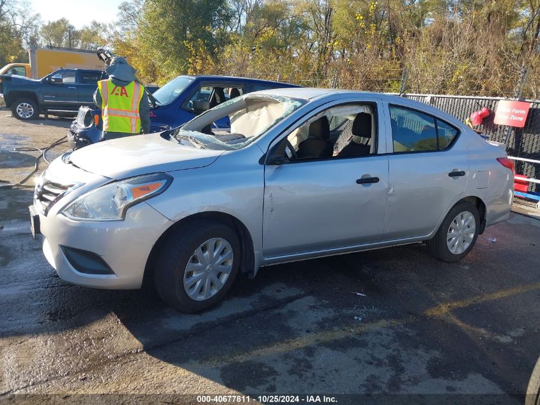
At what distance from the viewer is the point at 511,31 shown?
1573 centimetres

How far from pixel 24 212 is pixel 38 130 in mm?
8878

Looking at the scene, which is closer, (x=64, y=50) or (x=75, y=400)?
(x=75, y=400)

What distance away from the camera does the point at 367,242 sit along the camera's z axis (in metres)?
4.35

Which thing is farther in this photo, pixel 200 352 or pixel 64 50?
pixel 64 50

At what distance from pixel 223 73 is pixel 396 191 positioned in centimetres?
1648

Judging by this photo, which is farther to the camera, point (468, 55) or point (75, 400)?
point (468, 55)

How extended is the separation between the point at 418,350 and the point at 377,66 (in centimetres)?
1152

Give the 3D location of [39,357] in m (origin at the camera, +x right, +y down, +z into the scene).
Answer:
(-1.44, 0.97, 2.94)

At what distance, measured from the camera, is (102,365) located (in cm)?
290

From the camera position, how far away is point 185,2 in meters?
23.9

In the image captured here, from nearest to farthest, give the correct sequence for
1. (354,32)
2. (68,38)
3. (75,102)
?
(75,102) → (354,32) → (68,38)

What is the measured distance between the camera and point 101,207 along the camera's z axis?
3.20m

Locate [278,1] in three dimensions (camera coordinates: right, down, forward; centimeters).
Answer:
(65, -1569, 3675)

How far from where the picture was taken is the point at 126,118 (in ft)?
19.8

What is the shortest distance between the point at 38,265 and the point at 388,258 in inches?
137

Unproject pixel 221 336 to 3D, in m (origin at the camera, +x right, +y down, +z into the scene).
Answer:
(-0.34, 0.95, 3.31)

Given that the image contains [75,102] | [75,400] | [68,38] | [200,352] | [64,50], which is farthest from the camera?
[68,38]

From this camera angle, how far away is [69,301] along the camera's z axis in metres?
3.66

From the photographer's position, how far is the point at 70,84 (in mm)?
16141

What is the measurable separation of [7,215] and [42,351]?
3.15 m

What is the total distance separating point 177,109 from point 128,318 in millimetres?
4866

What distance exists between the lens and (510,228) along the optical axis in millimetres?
6742
